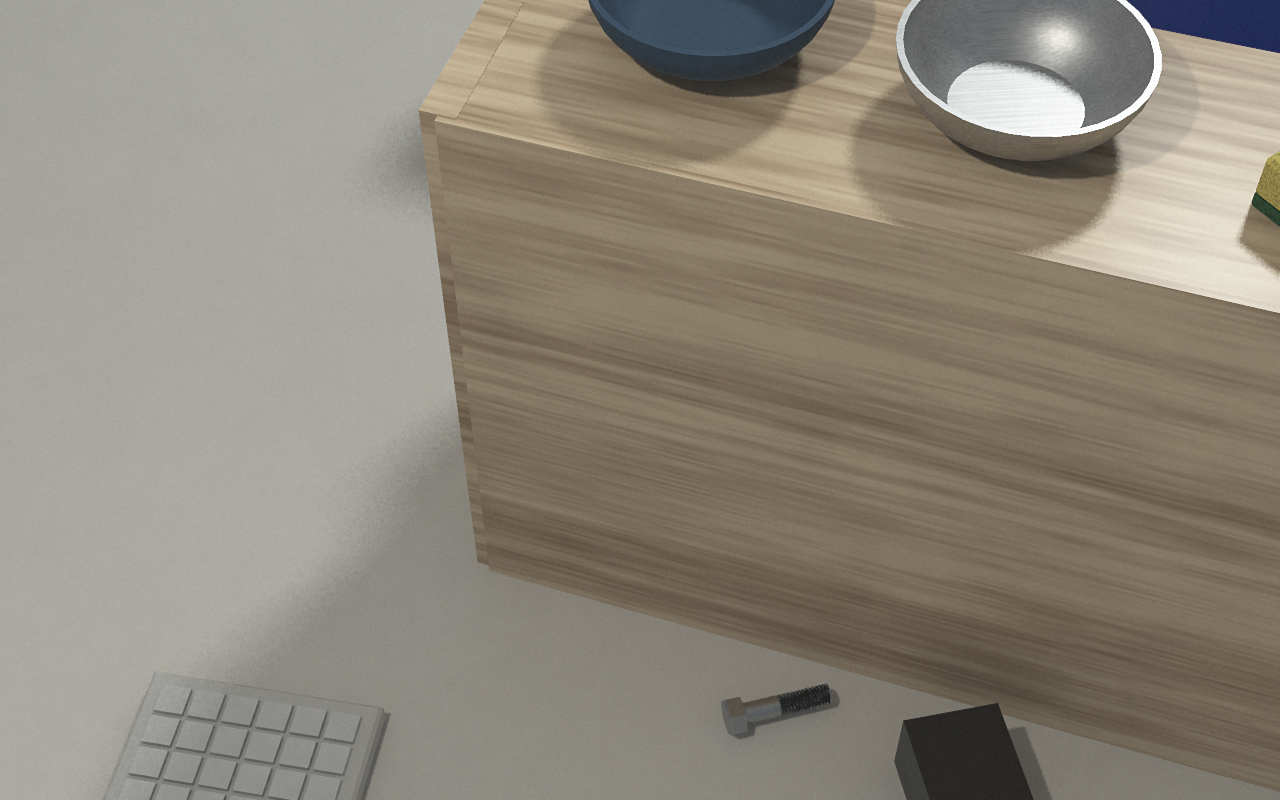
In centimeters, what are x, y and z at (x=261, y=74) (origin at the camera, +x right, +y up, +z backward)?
(-27.7, 23.8, -132.1)

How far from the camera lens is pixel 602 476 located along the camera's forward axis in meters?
0.939

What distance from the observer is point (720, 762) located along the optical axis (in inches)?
38.21

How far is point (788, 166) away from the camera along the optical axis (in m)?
0.758

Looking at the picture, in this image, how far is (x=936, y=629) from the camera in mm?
947

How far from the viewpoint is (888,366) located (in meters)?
0.803

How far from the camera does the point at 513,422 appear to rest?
928 mm

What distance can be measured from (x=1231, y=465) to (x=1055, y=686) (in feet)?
0.702

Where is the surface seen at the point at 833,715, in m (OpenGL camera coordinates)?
(0.106, -0.173, -0.988)

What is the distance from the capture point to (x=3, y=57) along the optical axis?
4.377 feet

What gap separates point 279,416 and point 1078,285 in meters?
0.563

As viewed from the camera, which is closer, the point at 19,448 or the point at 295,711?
the point at 295,711

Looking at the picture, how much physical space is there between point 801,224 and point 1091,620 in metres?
0.281

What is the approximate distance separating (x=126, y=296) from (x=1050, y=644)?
63.5 centimetres

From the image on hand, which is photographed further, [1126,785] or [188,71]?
[188,71]

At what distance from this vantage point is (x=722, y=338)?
82.5 centimetres

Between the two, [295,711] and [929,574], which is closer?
[929,574]

